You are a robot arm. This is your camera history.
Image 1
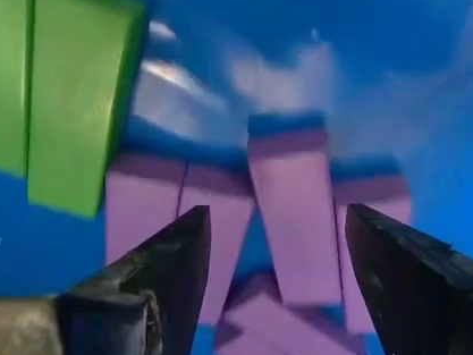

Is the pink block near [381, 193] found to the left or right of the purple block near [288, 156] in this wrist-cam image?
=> right
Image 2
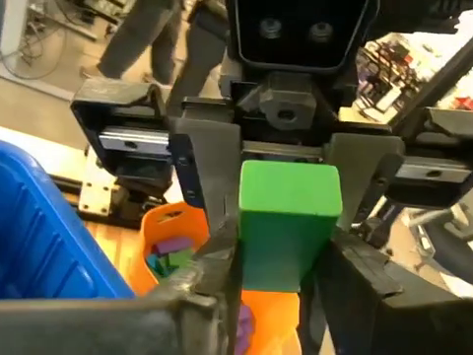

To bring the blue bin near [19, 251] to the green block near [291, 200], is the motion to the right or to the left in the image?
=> right
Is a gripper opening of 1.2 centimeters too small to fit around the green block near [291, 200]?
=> yes
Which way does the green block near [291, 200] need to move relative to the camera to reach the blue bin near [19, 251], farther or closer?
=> farther
